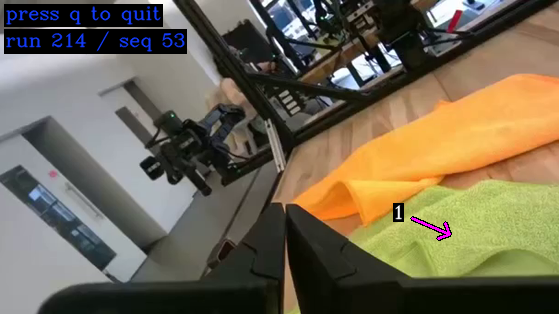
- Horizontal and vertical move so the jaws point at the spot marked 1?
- 0.171 m right, 0.109 m down
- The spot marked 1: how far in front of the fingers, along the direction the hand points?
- 0.152 m
